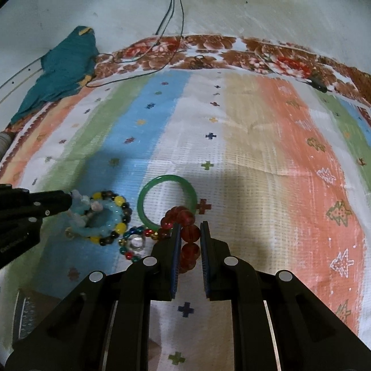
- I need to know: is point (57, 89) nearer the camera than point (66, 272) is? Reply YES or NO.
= NO
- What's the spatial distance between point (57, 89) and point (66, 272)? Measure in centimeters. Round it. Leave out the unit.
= 75
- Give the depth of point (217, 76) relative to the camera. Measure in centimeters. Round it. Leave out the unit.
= 43
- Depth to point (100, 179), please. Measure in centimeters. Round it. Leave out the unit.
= 24
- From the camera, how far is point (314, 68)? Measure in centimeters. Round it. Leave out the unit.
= 43
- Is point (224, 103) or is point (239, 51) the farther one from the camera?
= point (239, 51)
